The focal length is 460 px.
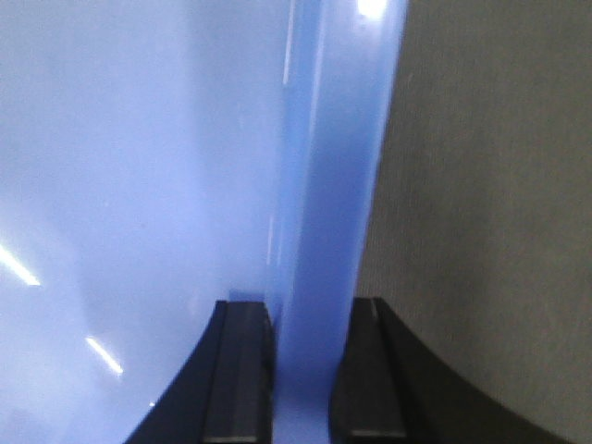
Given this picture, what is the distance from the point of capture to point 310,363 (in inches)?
3.46

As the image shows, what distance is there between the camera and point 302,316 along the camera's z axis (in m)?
0.09

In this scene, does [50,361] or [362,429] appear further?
[50,361]

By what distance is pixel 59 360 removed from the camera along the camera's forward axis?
14.6 cm

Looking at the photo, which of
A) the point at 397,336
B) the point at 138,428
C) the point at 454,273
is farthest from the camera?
the point at 454,273

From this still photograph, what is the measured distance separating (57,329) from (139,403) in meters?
0.04

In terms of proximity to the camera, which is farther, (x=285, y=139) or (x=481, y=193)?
(x=481, y=193)

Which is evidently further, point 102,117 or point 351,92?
point 102,117

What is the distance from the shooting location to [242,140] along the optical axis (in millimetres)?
134

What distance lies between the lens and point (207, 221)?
0.14 m

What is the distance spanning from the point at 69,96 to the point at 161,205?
39 mm

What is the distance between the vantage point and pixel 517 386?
1.019 feet

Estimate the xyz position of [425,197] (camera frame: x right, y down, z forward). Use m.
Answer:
(0.092, -0.006, 0.325)

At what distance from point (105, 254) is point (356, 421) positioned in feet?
0.31

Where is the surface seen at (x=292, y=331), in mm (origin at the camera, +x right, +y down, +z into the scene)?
(0, 24, 87)

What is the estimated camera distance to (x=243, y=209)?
13.9 cm

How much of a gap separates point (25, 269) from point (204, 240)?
0.05 meters

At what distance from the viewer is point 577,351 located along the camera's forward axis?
0.31 metres

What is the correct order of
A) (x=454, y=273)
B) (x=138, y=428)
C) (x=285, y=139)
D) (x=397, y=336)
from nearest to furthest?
1. (x=138, y=428)
2. (x=397, y=336)
3. (x=285, y=139)
4. (x=454, y=273)

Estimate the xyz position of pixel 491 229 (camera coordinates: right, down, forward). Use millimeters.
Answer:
(141, 17, 330)

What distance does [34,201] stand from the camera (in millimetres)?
134

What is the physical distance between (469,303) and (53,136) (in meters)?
0.28

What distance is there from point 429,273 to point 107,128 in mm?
245
